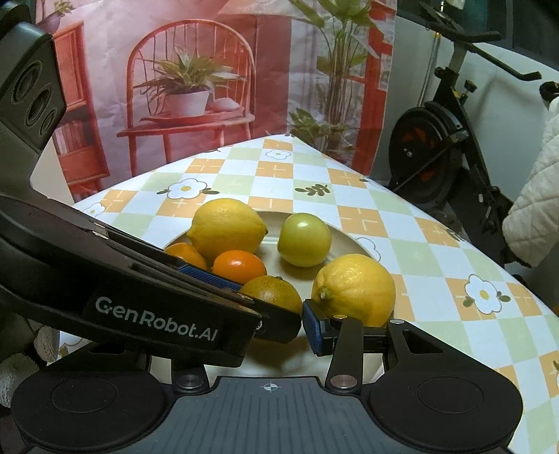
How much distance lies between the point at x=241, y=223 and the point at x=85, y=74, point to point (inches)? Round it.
That's roughly 32 in.

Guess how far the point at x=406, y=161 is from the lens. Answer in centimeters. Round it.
About 104 cm.

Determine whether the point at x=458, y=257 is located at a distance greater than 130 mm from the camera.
Yes

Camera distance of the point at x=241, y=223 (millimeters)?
Looks like 202 mm.

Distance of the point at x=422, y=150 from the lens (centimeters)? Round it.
It's about 92 cm away.

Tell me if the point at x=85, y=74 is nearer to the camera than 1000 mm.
Yes

